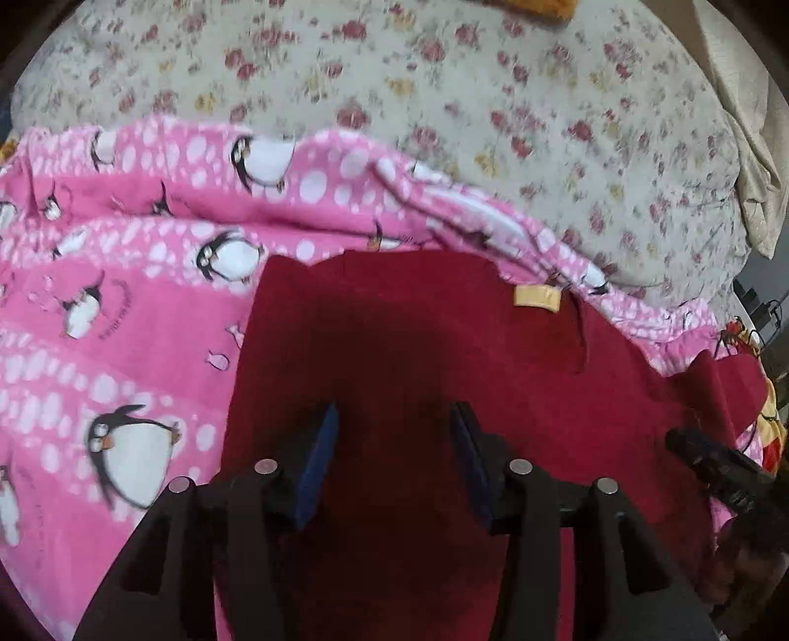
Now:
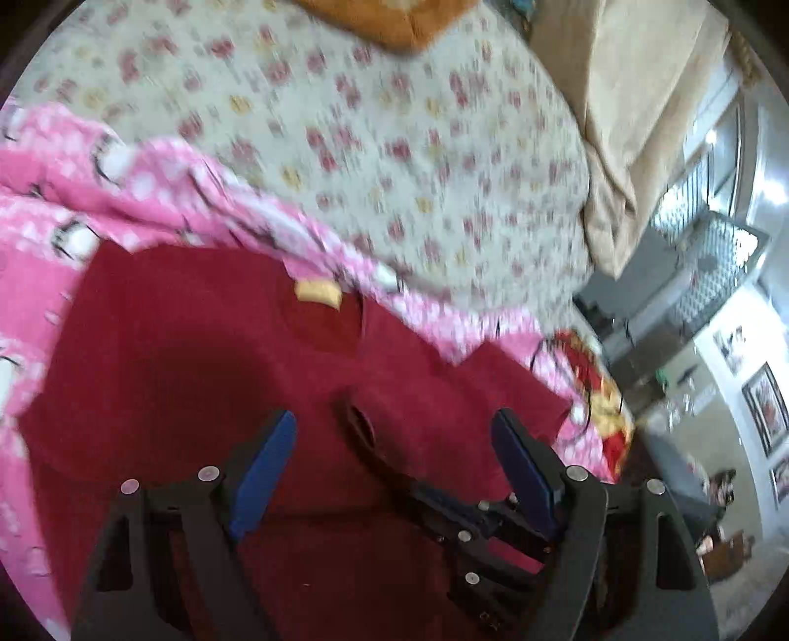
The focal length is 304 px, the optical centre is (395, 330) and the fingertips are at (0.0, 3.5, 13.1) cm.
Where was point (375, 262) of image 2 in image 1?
[585, 260]
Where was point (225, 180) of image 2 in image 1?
[415, 172]
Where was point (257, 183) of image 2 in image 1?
[453, 174]
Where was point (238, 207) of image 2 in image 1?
[440, 203]
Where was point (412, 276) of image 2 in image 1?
[616, 273]
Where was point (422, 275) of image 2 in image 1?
[623, 271]
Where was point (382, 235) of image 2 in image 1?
[586, 228]
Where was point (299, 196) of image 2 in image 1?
[498, 185]
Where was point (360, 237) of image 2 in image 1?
[570, 232]
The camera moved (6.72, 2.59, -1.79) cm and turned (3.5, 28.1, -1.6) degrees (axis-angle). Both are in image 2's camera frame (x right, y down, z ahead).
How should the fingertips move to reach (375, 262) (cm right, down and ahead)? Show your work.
In image 1: (585, 260)
Lens distortion: too large to triangulate
Depth ≈ 32.6 cm
Right of the camera ≈ -2.2 cm
Down from the camera ≈ -7.5 cm
Offset = (right, down, depth) - fingertips = (-2.2, -7.5, 32.6) - (0.0, 3.5, 13.1) = (-2.2, -11.0, 19.5) cm
Between the fingers? no
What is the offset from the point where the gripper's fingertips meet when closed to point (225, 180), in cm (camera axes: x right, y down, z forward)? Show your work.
In image 1: (415, 172)
Lens distortion: too large to triangulate
Depth ≈ 21.1 cm
Right of the camera ≈ -14.8 cm
Down from the camera ≈ -13.2 cm
Offset = (right, down, depth) - fingertips = (-14.8, -13.2, 21.1) - (0.0, 3.5, 13.1) = (-14.8, -16.7, 8.0) cm
Between the fingers? no
